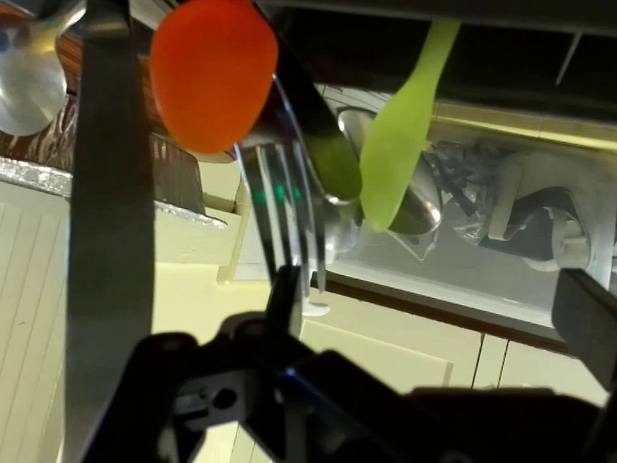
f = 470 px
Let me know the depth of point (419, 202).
18.3 centimetres
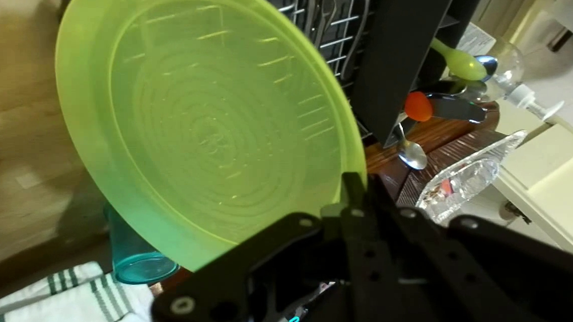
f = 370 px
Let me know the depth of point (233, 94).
17.3 centimetres
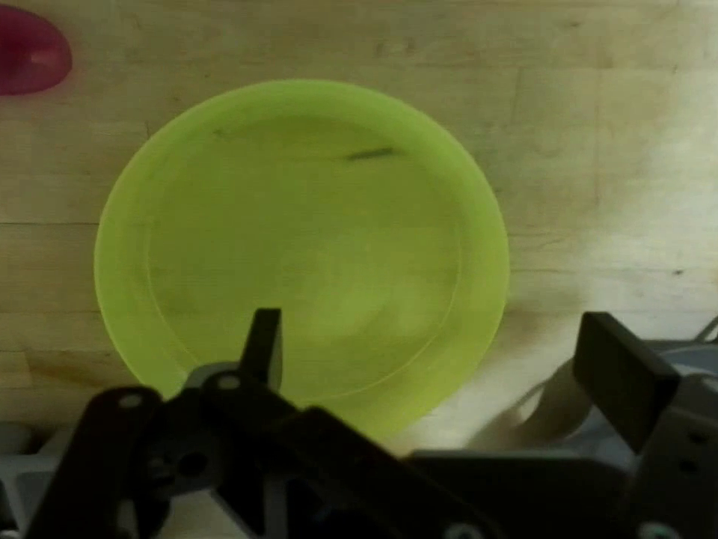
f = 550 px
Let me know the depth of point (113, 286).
24.4 centimetres
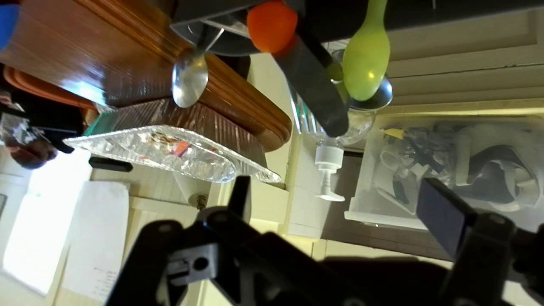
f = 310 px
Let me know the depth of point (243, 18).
25.3 centimetres
